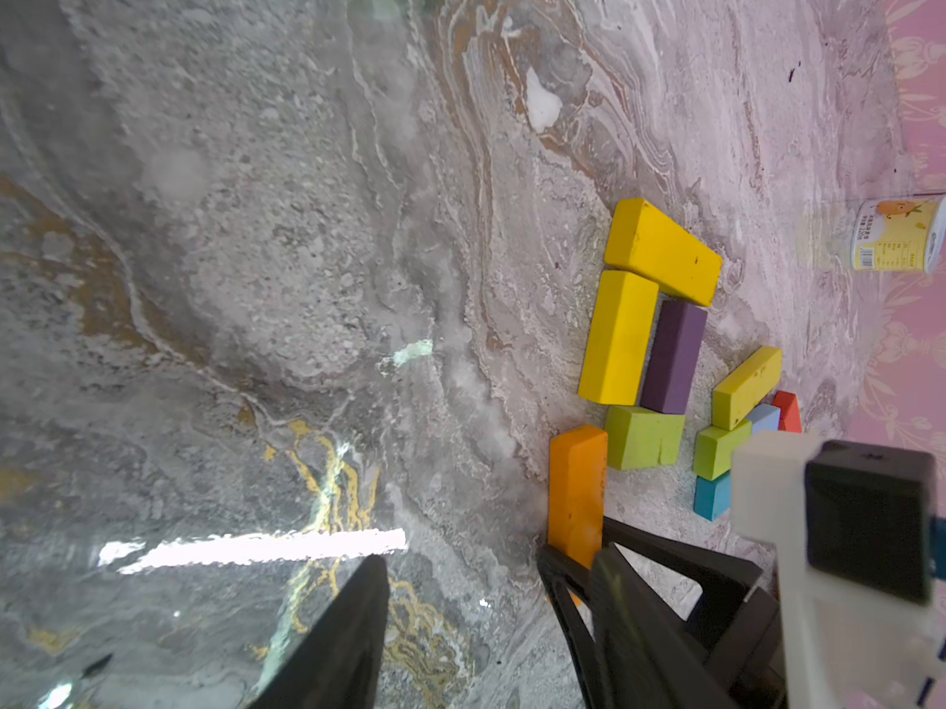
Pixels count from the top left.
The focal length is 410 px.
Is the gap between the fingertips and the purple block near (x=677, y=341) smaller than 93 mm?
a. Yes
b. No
b. No
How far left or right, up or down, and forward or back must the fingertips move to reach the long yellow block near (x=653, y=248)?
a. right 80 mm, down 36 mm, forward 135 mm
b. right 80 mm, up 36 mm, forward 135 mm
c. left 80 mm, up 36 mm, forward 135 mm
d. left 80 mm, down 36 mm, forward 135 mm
b. right 80 mm, up 36 mm, forward 135 mm
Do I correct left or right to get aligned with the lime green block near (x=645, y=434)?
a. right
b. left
a. right
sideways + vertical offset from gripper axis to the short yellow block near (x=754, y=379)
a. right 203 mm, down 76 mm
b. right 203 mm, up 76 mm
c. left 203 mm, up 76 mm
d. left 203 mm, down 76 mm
a. right 203 mm, down 76 mm
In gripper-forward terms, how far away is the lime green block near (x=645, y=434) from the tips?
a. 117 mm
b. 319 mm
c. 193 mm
a. 117 mm
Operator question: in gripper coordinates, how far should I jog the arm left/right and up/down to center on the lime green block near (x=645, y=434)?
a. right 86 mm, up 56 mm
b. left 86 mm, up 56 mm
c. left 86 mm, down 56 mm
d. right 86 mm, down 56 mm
d. right 86 mm, down 56 mm
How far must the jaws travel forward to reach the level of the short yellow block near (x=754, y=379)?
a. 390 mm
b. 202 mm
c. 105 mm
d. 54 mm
b. 202 mm
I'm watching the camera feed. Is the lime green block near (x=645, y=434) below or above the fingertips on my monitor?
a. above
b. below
a. above
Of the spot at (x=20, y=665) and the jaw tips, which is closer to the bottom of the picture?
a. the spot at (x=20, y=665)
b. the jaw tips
a. the spot at (x=20, y=665)
